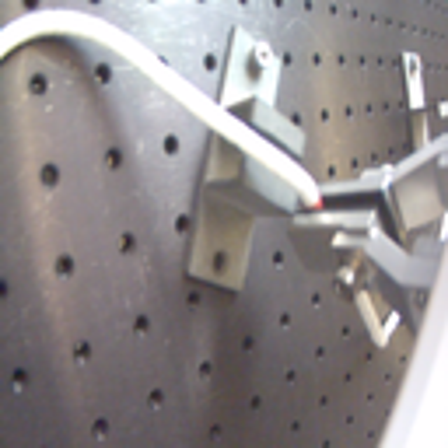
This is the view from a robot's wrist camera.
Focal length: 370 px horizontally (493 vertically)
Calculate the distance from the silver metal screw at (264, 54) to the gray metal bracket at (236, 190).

Going straight from the silver metal screw at (264, 54) to the gray metal bracket at (236, 190) covers 57 millimetres.

